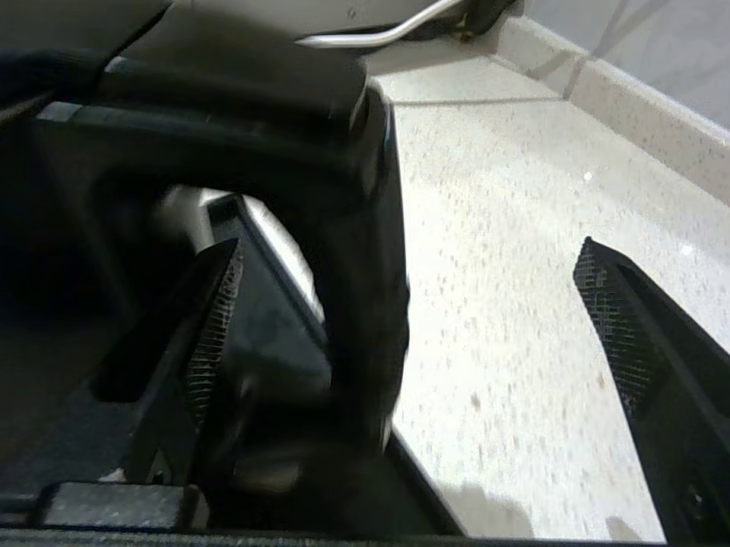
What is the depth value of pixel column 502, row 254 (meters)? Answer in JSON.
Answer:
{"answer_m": 0.332}
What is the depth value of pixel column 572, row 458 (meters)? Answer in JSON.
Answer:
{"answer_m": 0.236}
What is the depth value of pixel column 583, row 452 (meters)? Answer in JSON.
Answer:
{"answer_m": 0.238}
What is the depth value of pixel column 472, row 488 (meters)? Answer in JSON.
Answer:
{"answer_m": 0.220}
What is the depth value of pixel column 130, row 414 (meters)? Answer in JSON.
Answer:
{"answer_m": 0.072}
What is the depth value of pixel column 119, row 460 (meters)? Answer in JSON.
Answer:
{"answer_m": 0.065}
